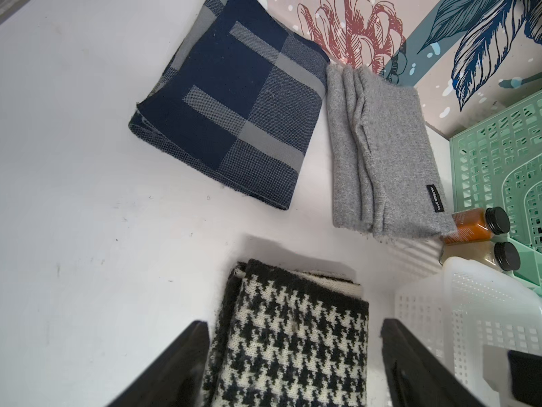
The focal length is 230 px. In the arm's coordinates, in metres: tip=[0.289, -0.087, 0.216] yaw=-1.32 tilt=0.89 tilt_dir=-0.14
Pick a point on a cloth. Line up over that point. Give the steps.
Cloth: at (229, 111)
Spot straight below the gripper: (225, 300)
Gap right in the image ≈ -0.017 m
Gap up in the image ≈ 0.231 m
Image right, in the arm's axes = (cos(yaw), sin(yaw)) = (cos(-1.32), sin(-1.32)) = (0.248, -0.969)
Image up, in the arm's axes = (-sin(yaw), cos(yaw)) = (0.969, 0.248)
Move = gap right · image right + gap up · image up = -0.017 · (0.248, -0.969) + 0.231 · (0.969, 0.248) = (0.220, 0.074) m
Goal = tip + move = (0.289, -0.087) + (0.220, 0.074) = (0.509, -0.013) m
Length of the move = √(0.220² + 0.074²) = 0.232 m
Lined up before moving (within 0.02 m)? 0.232 ≥ 0.02, so no
